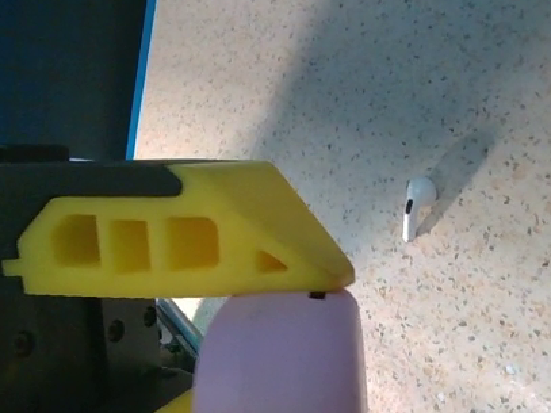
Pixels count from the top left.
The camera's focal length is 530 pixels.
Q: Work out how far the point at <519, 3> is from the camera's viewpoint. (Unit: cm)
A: 23 centimeters
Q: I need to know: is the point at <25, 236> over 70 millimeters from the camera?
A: yes
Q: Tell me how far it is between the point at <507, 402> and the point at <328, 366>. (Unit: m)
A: 0.17 meters
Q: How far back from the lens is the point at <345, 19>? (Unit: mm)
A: 330 millimeters
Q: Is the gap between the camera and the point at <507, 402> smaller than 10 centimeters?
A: no
